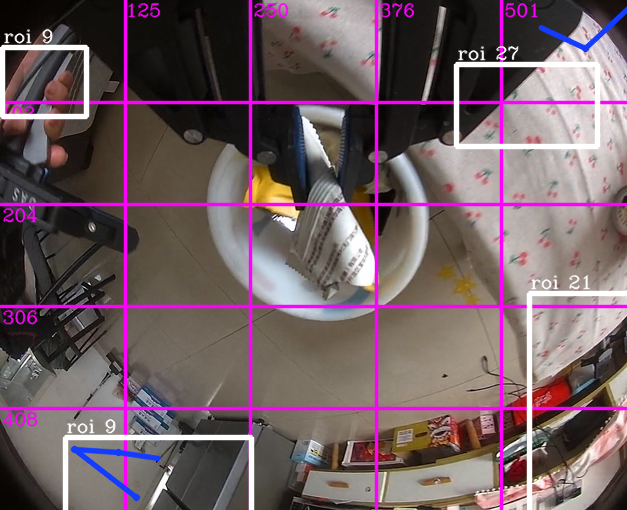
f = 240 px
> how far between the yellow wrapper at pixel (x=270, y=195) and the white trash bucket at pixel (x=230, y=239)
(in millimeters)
66 millimeters.
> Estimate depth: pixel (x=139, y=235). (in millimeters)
688 millimeters.
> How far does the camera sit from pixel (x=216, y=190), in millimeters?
188 millimeters.
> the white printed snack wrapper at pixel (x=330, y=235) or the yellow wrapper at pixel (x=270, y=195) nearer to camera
The white printed snack wrapper.
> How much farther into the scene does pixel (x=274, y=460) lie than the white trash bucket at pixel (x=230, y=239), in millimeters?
801 millimeters.
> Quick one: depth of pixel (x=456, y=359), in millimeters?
604 millimeters.
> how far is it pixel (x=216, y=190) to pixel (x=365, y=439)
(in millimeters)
1318 millimeters.
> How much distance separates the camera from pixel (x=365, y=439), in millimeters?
1007 millimeters.
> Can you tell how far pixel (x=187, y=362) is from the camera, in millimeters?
1050 millimeters.
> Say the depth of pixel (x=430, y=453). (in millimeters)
747 millimeters.
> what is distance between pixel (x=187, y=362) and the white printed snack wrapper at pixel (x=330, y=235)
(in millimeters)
1316 millimeters.
